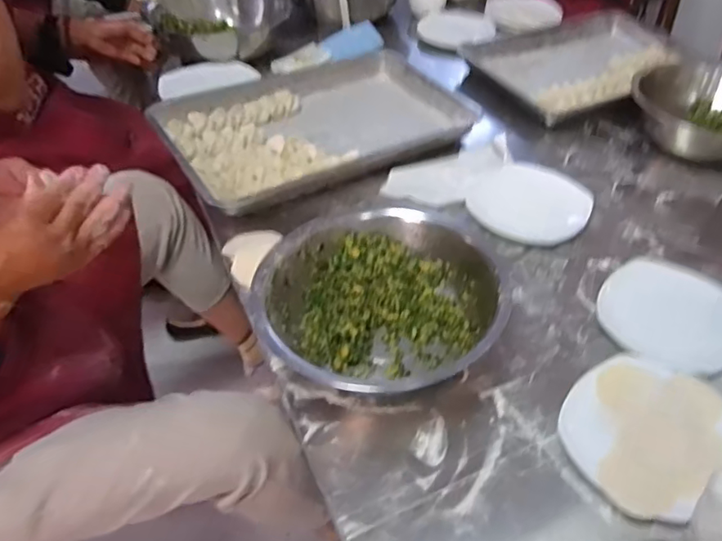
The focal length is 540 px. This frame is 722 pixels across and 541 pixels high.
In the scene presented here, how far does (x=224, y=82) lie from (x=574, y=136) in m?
0.679

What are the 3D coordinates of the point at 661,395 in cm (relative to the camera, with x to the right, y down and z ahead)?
(34.1, 14.1, 55.5)

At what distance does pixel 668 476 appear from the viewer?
494mm

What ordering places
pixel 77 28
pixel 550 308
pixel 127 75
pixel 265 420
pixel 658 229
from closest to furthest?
pixel 265 420 < pixel 550 308 < pixel 658 229 < pixel 77 28 < pixel 127 75

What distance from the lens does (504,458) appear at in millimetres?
543

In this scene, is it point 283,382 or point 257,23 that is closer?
point 283,382

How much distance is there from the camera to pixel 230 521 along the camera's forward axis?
1.164 metres

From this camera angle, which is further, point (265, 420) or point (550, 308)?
point (550, 308)

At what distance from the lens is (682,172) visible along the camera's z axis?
92.8 cm

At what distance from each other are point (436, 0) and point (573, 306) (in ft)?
3.466

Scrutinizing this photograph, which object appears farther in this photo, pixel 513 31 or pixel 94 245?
pixel 513 31

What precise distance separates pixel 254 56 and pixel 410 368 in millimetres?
879

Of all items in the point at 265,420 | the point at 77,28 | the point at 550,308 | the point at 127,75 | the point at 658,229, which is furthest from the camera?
the point at 127,75

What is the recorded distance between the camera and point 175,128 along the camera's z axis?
3.424 ft

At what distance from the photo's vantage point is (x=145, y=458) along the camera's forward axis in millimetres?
607

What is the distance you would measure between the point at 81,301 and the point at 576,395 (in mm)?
676

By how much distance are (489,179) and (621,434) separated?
1.614ft

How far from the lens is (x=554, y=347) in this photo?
645 millimetres

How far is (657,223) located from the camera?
2.692 ft

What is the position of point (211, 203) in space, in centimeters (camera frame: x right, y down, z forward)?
(-20.6, -9.3, 86.0)

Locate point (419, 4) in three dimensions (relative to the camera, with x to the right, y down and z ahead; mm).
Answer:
(165, -670, 1460)

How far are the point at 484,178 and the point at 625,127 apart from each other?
352 mm

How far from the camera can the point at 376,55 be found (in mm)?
1223
